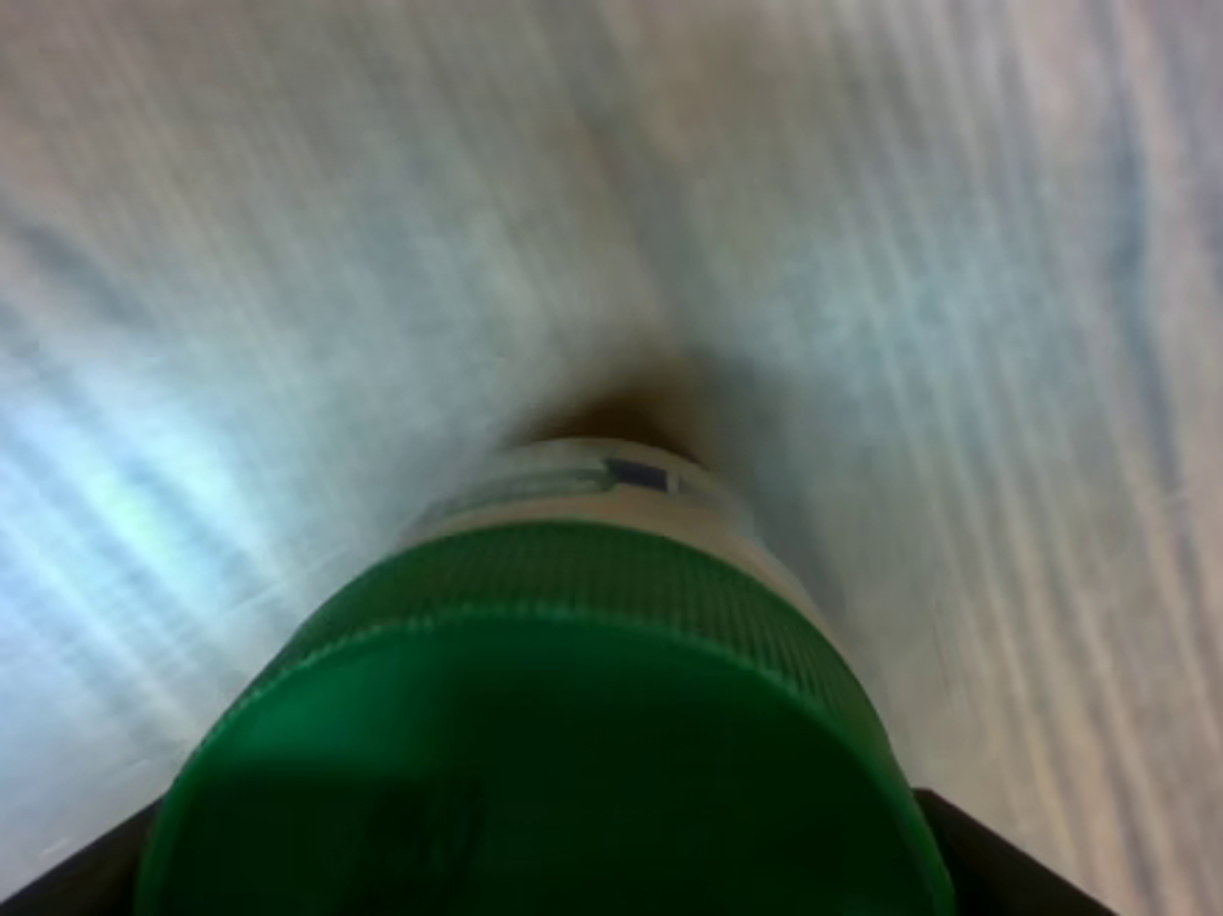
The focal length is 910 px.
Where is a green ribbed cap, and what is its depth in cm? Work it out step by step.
Location: (540, 794)
Edges: (188, 763), (894, 763)
Apparent size = 894 − 188 = 706 px
Real size ≈ 5.3 cm
Distance = focal length × real size ÷ apparent size = 910 × 5.3 ÷ 706 = 6.8 cm
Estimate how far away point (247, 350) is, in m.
0.159
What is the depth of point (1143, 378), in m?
0.147
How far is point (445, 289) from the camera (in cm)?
15.3
